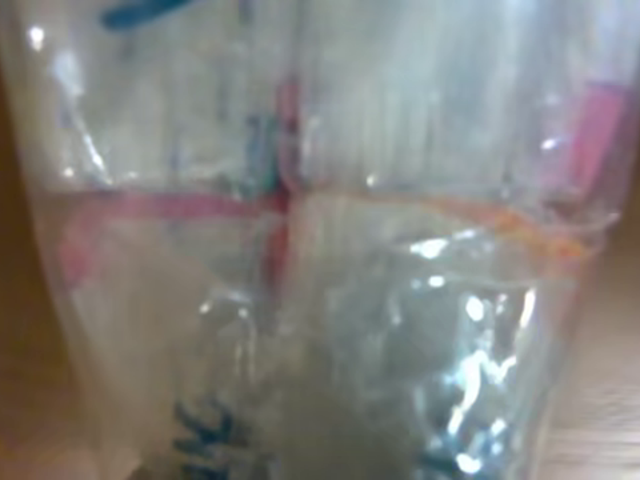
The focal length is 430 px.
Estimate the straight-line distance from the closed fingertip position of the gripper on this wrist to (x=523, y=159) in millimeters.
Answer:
157

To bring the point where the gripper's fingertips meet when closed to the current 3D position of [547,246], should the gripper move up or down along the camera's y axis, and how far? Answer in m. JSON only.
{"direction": "up", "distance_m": 0.031}

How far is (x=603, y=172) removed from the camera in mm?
199

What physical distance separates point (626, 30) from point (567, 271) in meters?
0.11

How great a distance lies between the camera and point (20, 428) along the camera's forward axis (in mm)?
242

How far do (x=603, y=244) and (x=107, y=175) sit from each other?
0.806 feet

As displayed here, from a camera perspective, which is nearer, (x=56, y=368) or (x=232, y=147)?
(x=232, y=147)

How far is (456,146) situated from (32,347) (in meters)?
0.24

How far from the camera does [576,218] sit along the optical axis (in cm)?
20.2

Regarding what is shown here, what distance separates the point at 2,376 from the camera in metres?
0.24

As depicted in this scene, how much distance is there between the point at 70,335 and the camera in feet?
0.76

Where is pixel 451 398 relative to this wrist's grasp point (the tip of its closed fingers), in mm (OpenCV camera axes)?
(65, 44, 118)

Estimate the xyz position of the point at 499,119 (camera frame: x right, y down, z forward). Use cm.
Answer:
(8.3, -5.6, 19.8)

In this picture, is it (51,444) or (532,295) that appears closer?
(532,295)

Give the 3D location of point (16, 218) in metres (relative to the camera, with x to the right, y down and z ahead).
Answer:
(-0.160, -0.012, 0.230)

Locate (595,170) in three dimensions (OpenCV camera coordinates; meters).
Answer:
(0.128, -0.033, 0.199)

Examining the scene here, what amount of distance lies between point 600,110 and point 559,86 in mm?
22

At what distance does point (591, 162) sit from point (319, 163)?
12.7 centimetres

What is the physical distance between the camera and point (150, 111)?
0.21 m

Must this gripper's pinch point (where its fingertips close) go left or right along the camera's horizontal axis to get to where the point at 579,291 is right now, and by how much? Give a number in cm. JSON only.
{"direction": "right", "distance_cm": 12.5}

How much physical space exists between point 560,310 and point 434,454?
96mm

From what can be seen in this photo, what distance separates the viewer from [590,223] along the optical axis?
0.20m

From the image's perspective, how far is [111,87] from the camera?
0.21 m

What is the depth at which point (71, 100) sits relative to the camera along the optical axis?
21.9cm

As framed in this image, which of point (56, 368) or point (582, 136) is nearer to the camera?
point (582, 136)
